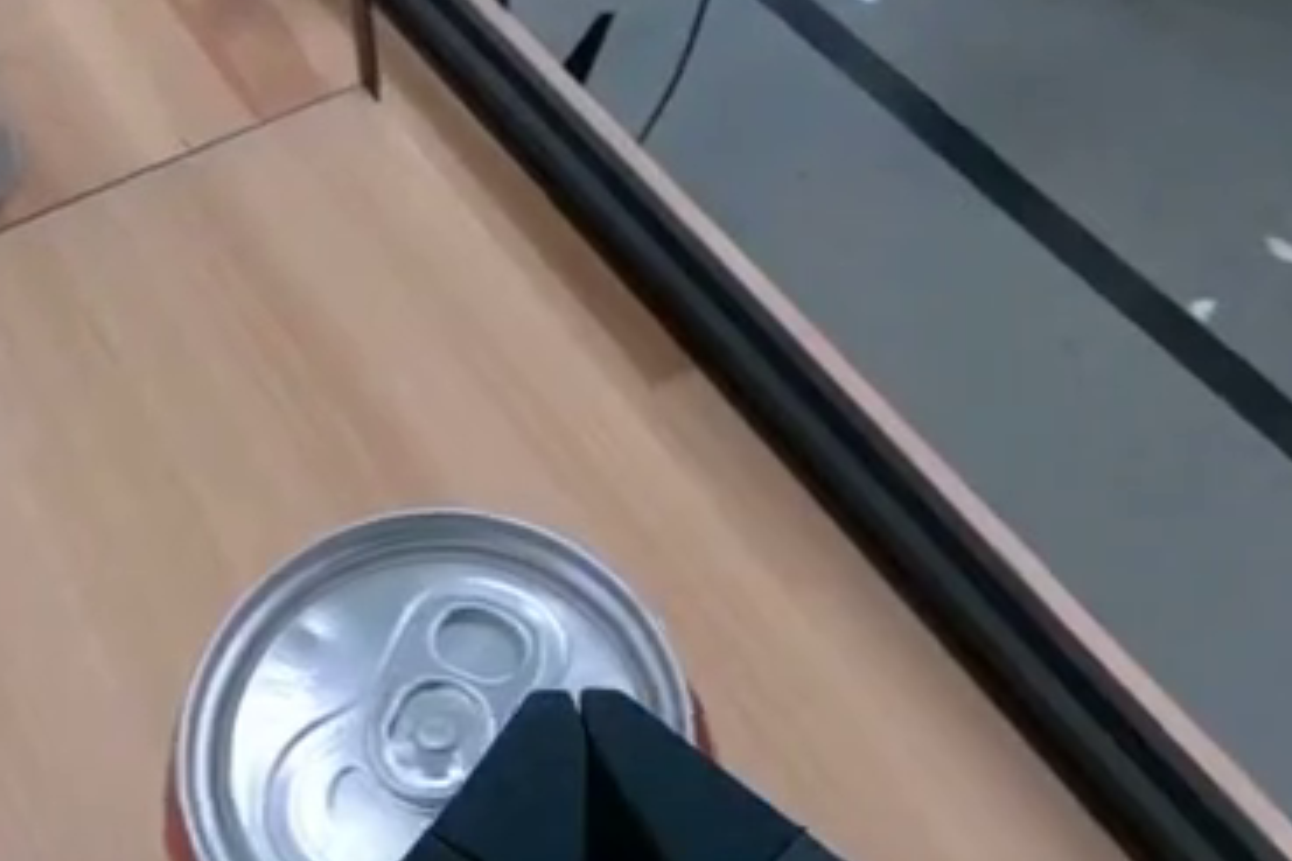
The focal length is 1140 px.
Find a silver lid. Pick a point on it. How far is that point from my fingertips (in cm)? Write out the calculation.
Where the fingertips would meet: at (595, 731), depth ≈ 10.9 cm
Silver lid: at (439, 614), depth ≈ 13.0 cm
Forward = object depth - fingertip depth = 13.0 - 10.9 = 2.1 cm
Right of the fingertips ≈ -1.6 cm
Down from the fingertips ≈ -1.0 cm
Distance = sqrt(forward^2 + right^2 + down^2) = sqrt(2.1^2 + (-1.6)^2 + (-1.0)^2) = 2.8 cm
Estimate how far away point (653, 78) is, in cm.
171.3
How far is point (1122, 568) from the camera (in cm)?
128.3
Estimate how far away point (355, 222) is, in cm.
32.3
